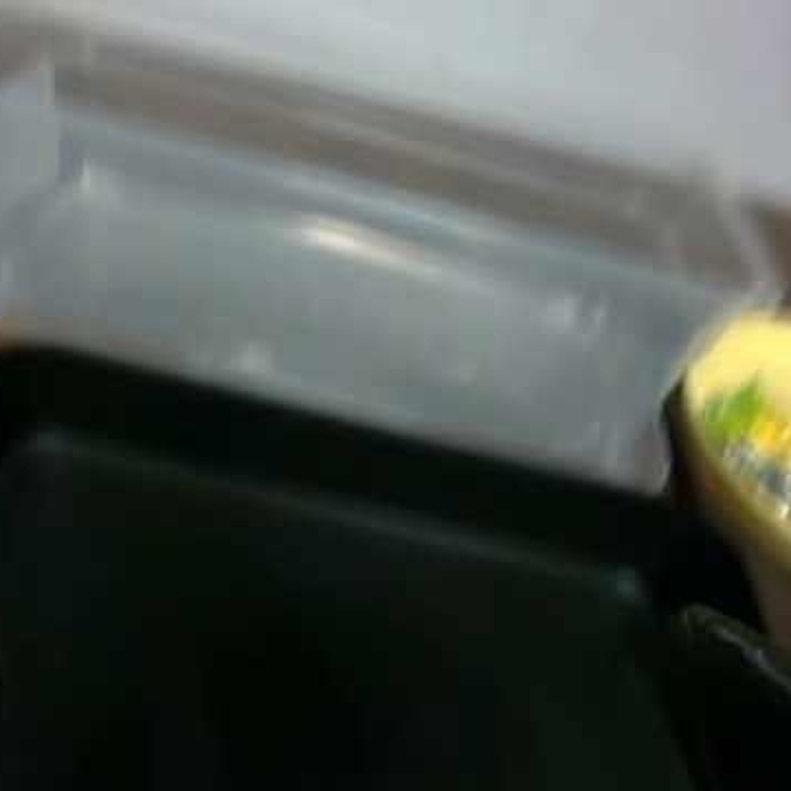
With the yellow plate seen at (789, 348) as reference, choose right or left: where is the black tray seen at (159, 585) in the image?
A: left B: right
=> A
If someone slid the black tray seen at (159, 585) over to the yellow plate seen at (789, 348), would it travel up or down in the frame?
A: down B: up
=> B
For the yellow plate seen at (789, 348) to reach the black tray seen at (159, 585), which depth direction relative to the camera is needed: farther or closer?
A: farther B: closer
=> B
